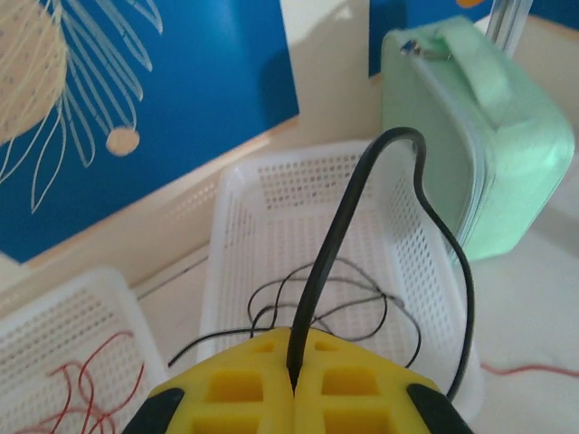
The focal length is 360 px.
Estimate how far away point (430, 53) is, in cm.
37.5
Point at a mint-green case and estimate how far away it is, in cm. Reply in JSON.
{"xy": [489, 136], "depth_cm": 30.9}
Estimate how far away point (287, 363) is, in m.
0.07
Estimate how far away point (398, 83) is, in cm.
44.2
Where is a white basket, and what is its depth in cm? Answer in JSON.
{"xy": [298, 185], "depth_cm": 53.7}
